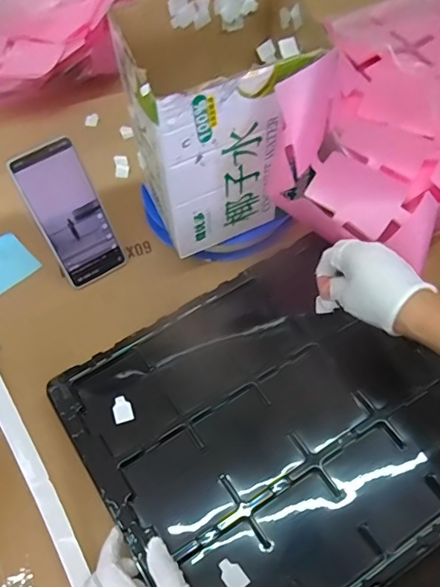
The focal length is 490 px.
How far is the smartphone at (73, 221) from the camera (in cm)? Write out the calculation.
Edges: (36, 149), (98, 278)
Actual size across the view ≈ 17.0 cm
Size in pixels = √((98 − 36)² + (278 − 149)²) = 143 px
Depth = focal length × actual size ÷ size in pixels = 490 × 17.0 ÷ 143 = 58.3 cm
